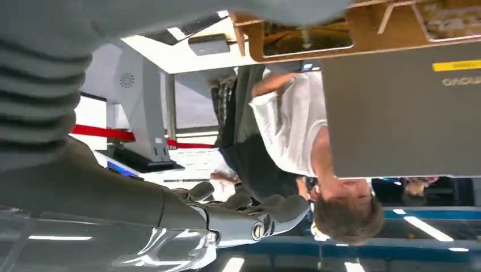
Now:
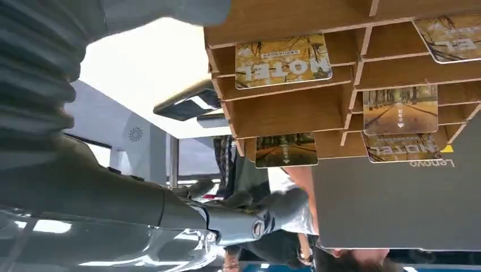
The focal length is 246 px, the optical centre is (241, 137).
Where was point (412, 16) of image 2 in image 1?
out of view
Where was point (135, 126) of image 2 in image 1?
[126, 71]
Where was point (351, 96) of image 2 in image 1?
out of view
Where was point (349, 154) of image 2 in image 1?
[388, 47]
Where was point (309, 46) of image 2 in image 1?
out of view
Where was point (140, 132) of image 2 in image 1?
[132, 78]
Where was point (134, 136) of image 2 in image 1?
[126, 82]
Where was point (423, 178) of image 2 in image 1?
[461, 96]
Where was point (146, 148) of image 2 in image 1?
[139, 96]
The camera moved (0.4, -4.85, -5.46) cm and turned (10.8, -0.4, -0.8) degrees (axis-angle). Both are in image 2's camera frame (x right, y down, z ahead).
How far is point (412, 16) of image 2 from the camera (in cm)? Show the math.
Match in image 1: out of view, so can't triangulate
Estimated depth ≈ 14.1 cm
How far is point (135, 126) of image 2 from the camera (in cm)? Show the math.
Match in image 1: (126, 71)
Lens distortion: small
Corrected for the turn = (126, 71) rotated by (-10.8, 0.4, 0.8) degrees = (132, 117)
Shift in y = 117 − 126 = -9 px, too small to triangulate
Estimated depth ≈ 162.4 cm
